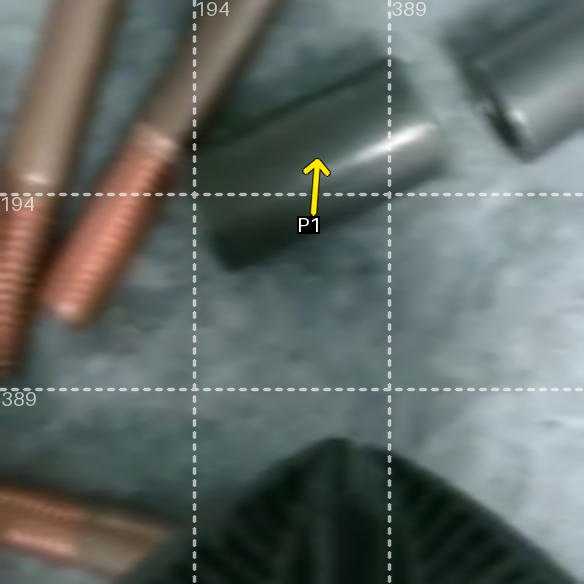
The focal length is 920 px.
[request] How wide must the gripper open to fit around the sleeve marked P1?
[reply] about 1.7 centimetres
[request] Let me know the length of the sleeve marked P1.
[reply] about 3.3 centimetres
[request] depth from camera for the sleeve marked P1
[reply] about 12.1 centimetres
